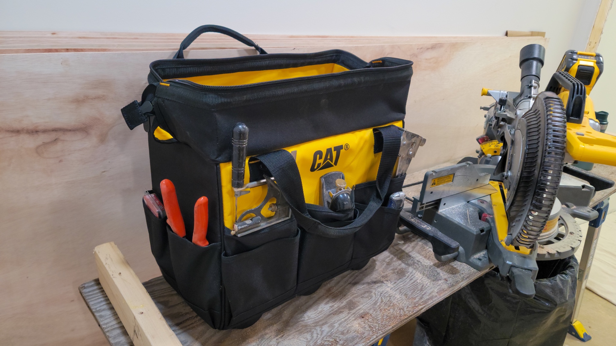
**Which one is more in the foreground, the black plastic dust bag @ x=504, y=311 or the red handled tool @ x=172, y=207?**
red handled tool

